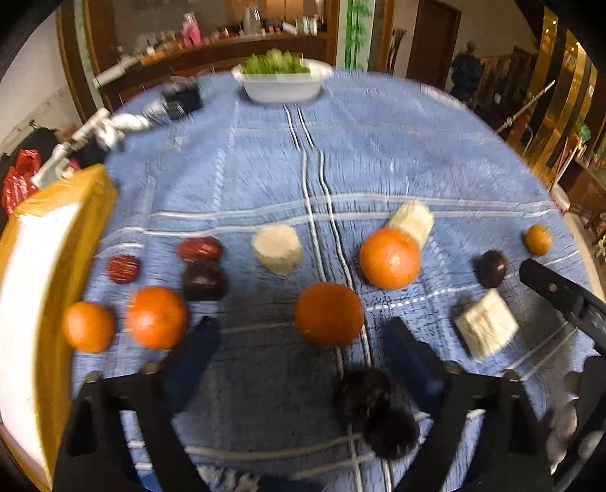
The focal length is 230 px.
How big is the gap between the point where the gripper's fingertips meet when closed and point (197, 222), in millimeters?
88

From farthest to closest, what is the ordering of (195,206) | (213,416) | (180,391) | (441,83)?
(441,83), (195,206), (213,416), (180,391)

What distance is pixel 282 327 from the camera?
110mm

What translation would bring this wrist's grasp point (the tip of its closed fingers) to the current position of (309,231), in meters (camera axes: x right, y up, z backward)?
(0.005, 0.049, -0.010)

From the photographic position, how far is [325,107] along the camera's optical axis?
0.858 ft

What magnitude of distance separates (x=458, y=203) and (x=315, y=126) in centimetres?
16.6

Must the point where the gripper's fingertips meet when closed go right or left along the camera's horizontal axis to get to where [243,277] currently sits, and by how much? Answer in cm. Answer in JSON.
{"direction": "left", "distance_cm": 3.1}

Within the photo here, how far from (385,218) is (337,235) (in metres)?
0.038

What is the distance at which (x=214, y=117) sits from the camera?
243mm

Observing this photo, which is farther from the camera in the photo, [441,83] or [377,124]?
[441,83]

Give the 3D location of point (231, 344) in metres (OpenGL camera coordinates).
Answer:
(-0.034, -0.044, -0.104)

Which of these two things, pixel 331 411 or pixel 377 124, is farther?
pixel 377 124

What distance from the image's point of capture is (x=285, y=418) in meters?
0.085

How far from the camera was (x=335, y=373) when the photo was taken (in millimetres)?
98

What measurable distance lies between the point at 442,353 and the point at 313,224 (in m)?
0.108

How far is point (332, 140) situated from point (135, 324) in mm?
221

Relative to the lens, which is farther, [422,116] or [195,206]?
[422,116]

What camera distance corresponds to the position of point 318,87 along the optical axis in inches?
10.18

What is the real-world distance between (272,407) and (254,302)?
2.11 inches

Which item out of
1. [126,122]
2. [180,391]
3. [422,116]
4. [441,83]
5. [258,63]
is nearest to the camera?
[180,391]

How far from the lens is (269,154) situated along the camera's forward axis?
188mm

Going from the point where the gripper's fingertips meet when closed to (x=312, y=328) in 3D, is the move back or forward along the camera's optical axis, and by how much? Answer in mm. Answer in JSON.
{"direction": "back", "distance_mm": 37}

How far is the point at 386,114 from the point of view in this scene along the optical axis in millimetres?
262

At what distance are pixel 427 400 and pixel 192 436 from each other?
0.102 metres

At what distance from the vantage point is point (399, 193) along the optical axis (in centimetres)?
16.4

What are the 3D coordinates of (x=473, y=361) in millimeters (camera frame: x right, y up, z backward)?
(97, -60, -94)

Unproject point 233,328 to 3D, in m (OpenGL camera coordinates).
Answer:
(-0.034, -0.037, -0.109)
